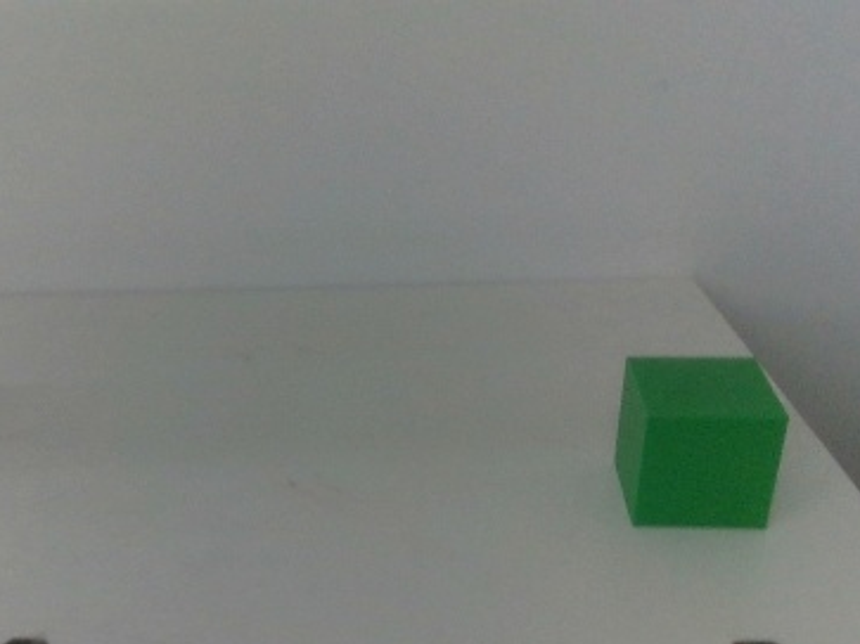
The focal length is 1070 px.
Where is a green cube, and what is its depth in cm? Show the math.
Location: (700, 443)
Edge pixels: (699, 525), (703, 357)
Size in pixels = √((703 − 699)² + (525 − 357)²) = 168 px
Actual size ≈ 6.8 cm
Depth = focal length × actual size ÷ size in pixels = 1070 × 6.8 ÷ 168 = 43.3 cm
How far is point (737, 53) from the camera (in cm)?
57.4
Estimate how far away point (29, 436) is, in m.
0.504
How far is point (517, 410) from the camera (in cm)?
50.7
